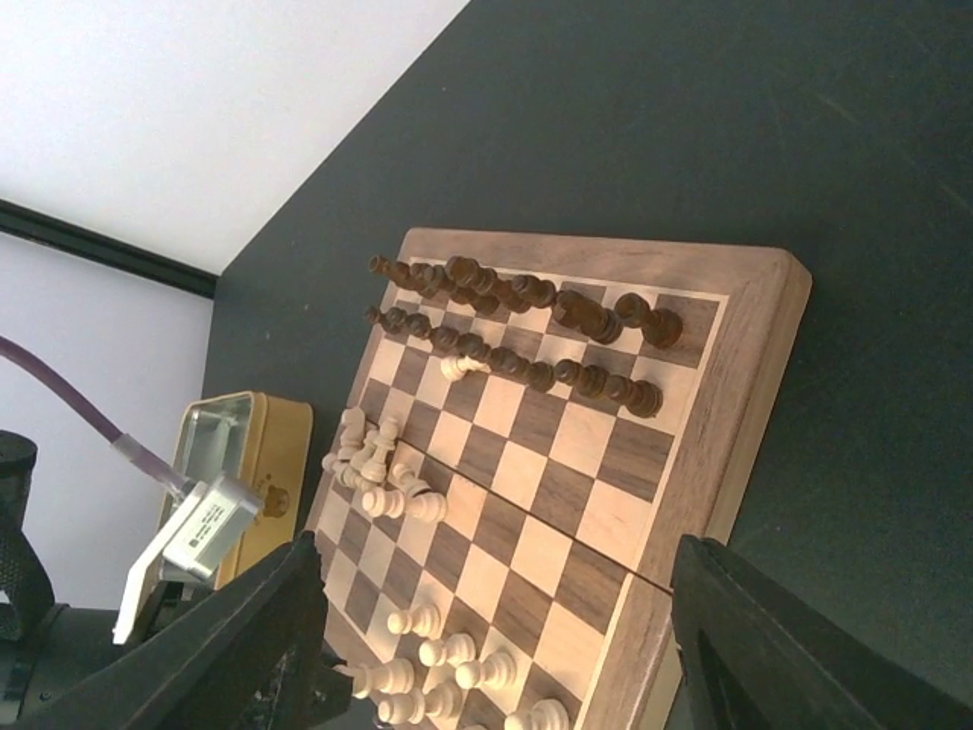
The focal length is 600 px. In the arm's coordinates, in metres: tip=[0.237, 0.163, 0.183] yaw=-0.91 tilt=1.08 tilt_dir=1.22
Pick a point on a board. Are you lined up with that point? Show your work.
Board: at (593, 475)
Spot straight below the gripper: (844, 594)
Error right in the picture ≈ -0.086 m
Error up in the picture ≈ 0.052 m
Picture right, in the arm's axes = (cos(yaw), sin(yaw)) = (cos(-0.91), sin(-0.91)) = (0.614, -0.790)
Picture up, in the arm's axes = (-sin(yaw), cos(yaw)) = (0.790, 0.614)
Move = error right × picture right + error up × picture up = -0.086 × (0.614, -0.790) + 0.052 × (0.790, 0.614) = (-0.012, 0.100) m
New position = tip + move = (0.237, 0.163) + (-0.012, 0.100) = (0.225, 0.263) m
Length of the move = √((-0.012)² + 0.100²) = 0.101 m
Lined up (within 0.02 m)? 0.101 ≥ 0.02, so no
